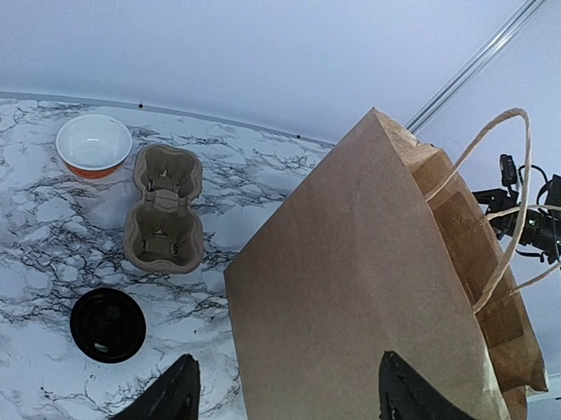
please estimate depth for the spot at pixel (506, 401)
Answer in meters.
The camera is 0.155 m from the spot at pixel (506, 401).
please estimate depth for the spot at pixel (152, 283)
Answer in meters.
The camera is 0.353 m from the spot at pixel (152, 283).
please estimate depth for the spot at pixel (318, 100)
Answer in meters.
The camera is 0.690 m from the spot at pixel (318, 100).
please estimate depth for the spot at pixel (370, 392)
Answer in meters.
The camera is 0.170 m from the spot at pixel (370, 392).
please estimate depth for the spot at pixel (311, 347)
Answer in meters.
The camera is 0.230 m from the spot at pixel (311, 347).
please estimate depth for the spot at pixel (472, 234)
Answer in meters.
The camera is 0.243 m from the spot at pixel (472, 234).
